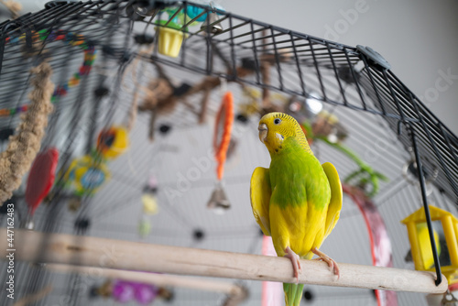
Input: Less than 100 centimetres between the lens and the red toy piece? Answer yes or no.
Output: Yes
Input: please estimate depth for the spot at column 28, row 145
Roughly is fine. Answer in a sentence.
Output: The range from the camera to the spot at column 28, row 145 is 42 centimetres.
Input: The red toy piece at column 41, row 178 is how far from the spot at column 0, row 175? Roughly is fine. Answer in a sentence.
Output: The spot at column 0, row 175 and the red toy piece at column 41, row 178 are 8 centimetres apart.
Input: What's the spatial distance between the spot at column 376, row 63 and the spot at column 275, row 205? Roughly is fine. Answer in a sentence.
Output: The 3D distance between the spot at column 376, row 63 and the spot at column 275, row 205 comes to 18 centimetres.
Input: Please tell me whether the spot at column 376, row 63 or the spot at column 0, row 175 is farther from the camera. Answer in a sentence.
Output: Of the two, the spot at column 376, row 63 and the spot at column 0, row 175, the farther is the spot at column 376, row 63.
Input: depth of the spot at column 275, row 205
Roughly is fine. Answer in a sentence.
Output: In camera coordinates, the spot at column 275, row 205 has a depth of 49 centimetres.
